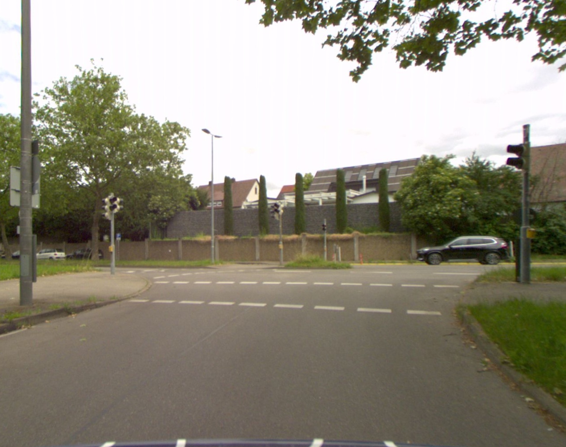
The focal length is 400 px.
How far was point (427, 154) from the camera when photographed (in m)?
33.3

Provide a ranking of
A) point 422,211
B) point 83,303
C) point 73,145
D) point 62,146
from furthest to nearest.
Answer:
point 422,211 → point 62,146 → point 73,145 → point 83,303

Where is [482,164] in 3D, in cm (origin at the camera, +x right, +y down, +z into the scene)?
(1312, -409, 3296)

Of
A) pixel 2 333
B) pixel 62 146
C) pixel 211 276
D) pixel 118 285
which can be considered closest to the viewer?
pixel 2 333

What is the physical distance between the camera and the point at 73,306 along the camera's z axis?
801cm

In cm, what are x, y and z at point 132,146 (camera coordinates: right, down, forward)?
(-908, -466, 2295)

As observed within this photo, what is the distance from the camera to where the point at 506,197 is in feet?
108

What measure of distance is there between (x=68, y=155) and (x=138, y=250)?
17865mm

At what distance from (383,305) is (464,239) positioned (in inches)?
1041

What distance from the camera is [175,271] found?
18934 mm

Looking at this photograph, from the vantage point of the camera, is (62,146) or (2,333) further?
(62,146)

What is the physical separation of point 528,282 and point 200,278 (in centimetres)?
927

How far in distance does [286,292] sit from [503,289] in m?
4.73

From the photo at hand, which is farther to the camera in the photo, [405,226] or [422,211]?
[405,226]

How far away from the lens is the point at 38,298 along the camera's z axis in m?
8.85

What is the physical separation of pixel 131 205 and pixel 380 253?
24792 mm

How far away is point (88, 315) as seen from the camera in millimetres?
7598

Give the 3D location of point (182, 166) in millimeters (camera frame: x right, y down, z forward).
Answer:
(-7998, -4429, 30379)

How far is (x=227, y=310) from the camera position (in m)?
8.28

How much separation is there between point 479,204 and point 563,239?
229 inches

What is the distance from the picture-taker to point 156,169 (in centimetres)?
2699

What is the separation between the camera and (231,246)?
123 feet

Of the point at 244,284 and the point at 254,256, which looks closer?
the point at 244,284
